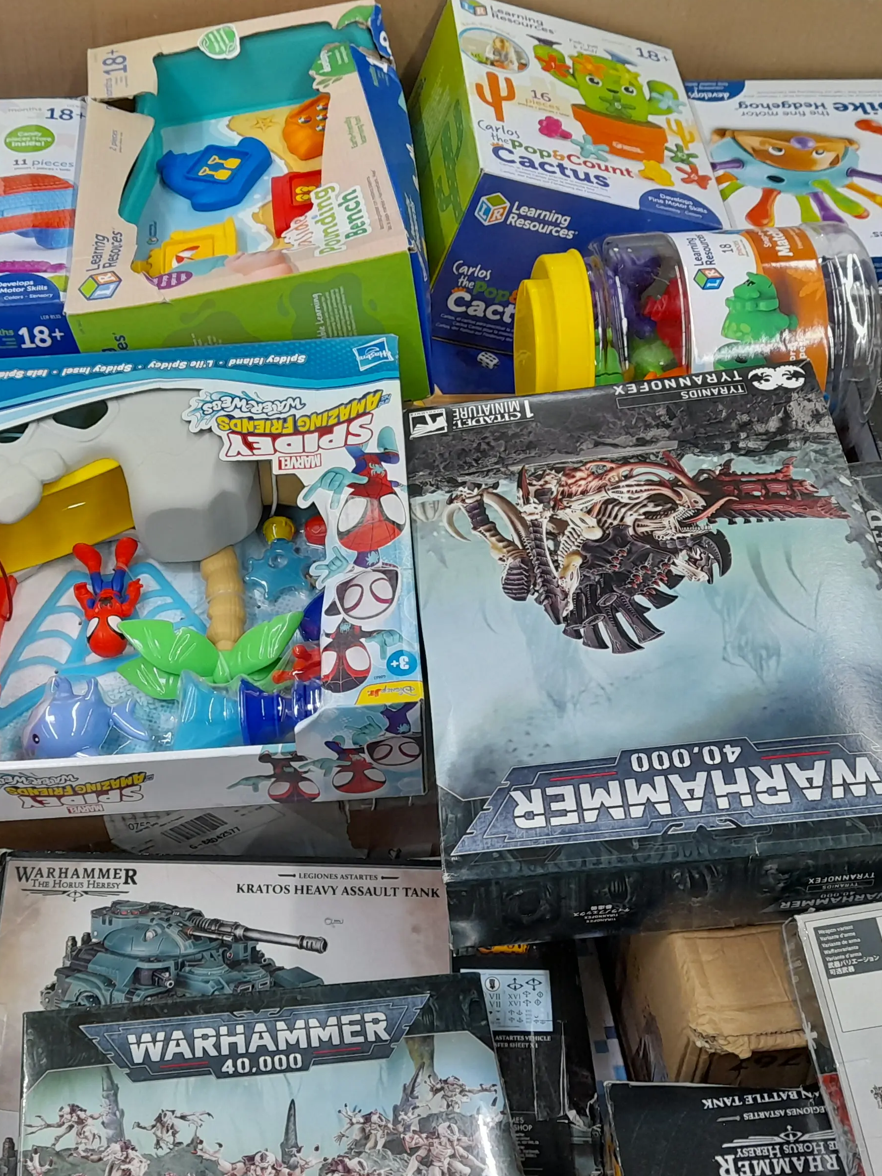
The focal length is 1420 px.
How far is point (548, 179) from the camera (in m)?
0.868
